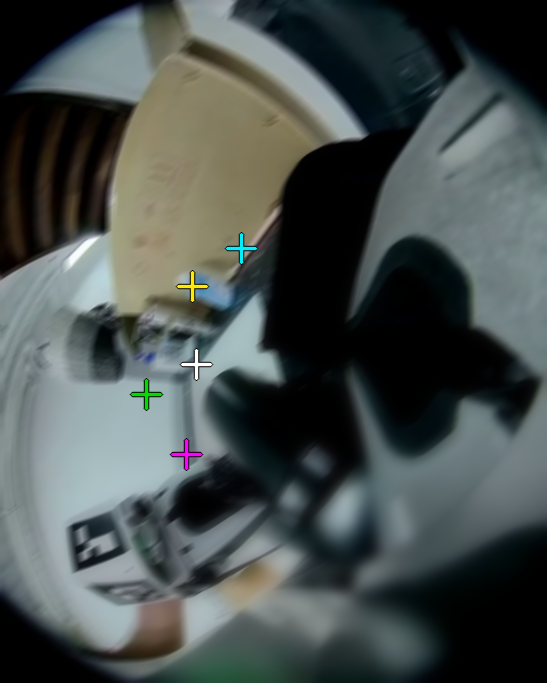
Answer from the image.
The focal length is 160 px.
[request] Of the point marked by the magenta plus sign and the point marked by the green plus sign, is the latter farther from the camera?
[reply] Yep
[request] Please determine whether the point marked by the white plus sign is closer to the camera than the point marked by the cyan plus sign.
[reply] Nope
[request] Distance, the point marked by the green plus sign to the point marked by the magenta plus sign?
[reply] 1.265 metres
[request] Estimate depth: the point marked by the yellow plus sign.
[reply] 0.277 metres
